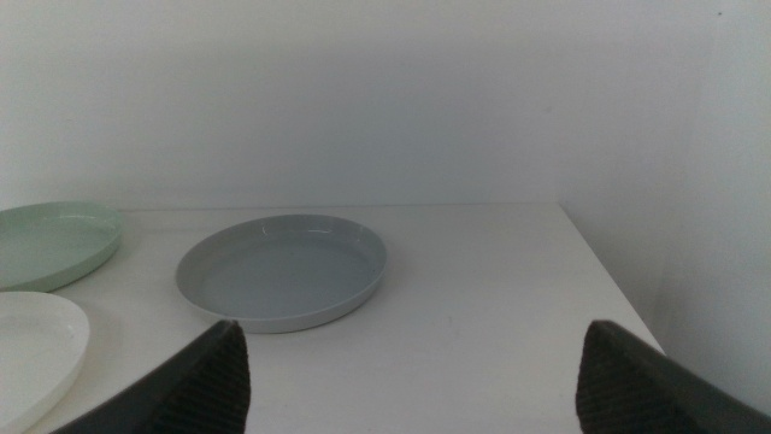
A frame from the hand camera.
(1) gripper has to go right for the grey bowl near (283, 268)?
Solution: no
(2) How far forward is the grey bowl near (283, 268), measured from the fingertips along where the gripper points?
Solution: 36.9 cm
